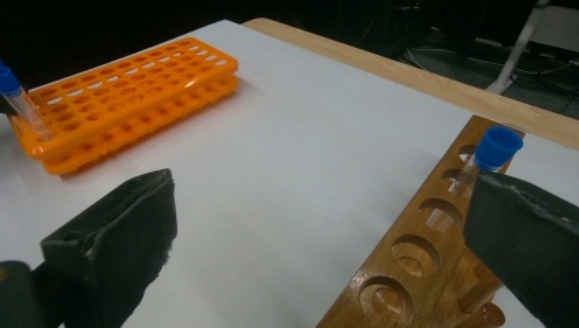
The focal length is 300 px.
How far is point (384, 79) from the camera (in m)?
0.422
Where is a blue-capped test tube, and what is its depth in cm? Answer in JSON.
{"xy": [15, 94], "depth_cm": 24.8}
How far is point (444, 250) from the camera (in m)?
0.145
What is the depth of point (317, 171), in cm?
30.3
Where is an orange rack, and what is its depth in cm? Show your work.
Position in the image: (107, 105)
Edges: (22, 145), (221, 52)
Apparent span = √((221 − 22)² + (145 − 52)²) = 220 px
Actual span ≈ 23.9 cm
Distance from the camera = focal length × actual span / apparent span = 300 × 23.9 / 220 = 32.6 cm
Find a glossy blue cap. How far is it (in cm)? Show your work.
Position in the image: (501, 142)
Edges: (483, 135), (508, 160)
Apparent span = √((508 − 483)² + (160 − 135)²) = 35 px
Actual span ≈ 1.6 cm
Distance from the camera = focal length × actual span / apparent span = 300 × 1.6 / 35 = 13.7 cm
